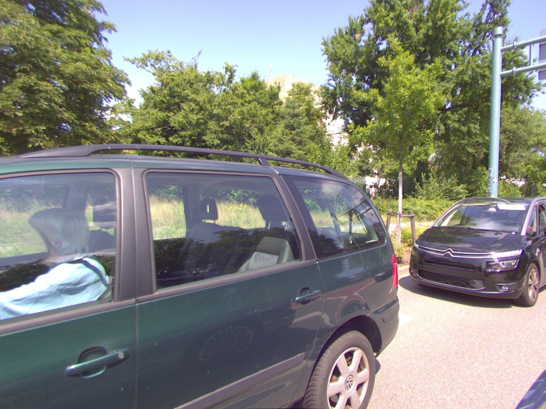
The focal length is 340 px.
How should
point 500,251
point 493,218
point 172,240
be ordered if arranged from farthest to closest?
1. point 493,218
2. point 500,251
3. point 172,240

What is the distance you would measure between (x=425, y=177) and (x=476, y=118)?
5.05 metres

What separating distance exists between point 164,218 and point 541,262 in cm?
580

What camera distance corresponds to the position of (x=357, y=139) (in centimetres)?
887

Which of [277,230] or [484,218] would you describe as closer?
[277,230]

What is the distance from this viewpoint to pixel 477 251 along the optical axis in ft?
15.9

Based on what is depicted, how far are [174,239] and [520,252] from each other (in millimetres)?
4688

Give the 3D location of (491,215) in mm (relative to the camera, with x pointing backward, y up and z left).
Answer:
(-7474, -244, -4944)

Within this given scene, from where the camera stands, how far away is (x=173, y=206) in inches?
65.7

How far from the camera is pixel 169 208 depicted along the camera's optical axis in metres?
1.72

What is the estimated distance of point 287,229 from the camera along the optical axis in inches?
146

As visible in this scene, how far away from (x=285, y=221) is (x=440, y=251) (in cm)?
287

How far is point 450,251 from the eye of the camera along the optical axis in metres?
5.17

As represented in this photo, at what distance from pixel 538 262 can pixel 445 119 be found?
20646mm

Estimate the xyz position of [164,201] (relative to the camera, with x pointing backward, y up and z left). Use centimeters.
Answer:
(-170, 1, 54)

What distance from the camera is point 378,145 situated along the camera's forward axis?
8.76 m

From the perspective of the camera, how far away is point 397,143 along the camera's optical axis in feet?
28.6

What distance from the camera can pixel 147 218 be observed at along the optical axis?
5.84 ft

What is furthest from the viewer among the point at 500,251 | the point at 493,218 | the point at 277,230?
the point at 493,218

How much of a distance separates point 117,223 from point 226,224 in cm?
80

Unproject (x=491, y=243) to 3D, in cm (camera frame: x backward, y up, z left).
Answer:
(-489, -55, -323)

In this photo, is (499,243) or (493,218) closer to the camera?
(499,243)

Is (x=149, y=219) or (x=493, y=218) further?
(x=493, y=218)
